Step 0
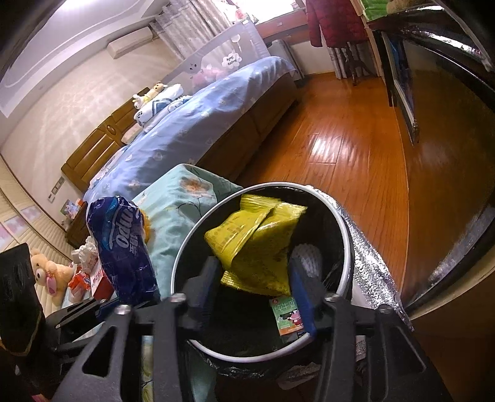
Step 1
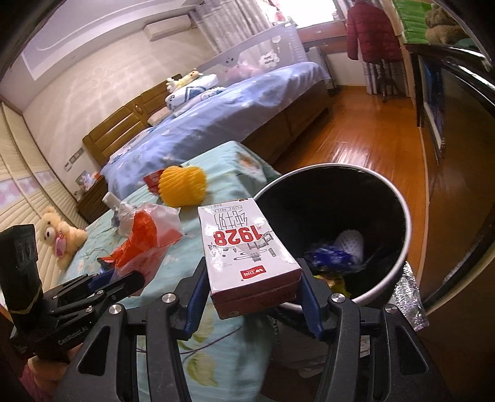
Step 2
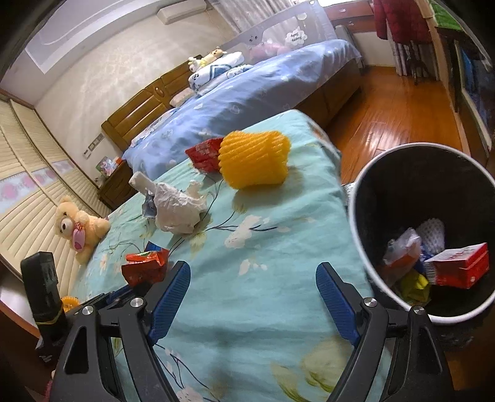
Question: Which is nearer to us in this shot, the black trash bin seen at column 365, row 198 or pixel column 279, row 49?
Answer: the black trash bin seen at column 365, row 198

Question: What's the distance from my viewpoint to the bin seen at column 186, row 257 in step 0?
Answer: 0.24 metres

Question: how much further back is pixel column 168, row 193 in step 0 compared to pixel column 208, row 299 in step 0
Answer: 0.24 metres

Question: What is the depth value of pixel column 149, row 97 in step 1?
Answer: 2.03 metres

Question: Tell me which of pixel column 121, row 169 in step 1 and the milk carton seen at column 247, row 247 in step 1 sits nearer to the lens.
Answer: the milk carton seen at column 247, row 247 in step 1

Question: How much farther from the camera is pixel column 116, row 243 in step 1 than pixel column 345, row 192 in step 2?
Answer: 0.16 metres

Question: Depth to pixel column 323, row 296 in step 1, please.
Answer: 0.07 metres

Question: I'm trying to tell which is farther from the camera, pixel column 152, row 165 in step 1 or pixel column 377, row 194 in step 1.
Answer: pixel column 152, row 165 in step 1

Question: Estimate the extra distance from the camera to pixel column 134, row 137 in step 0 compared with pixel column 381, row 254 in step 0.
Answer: 1.50 metres

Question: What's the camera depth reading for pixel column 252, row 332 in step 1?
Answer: 0.15 metres

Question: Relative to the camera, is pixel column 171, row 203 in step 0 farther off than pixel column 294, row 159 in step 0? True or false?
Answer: false

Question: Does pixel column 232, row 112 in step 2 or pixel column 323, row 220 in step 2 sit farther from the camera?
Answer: pixel column 232, row 112 in step 2

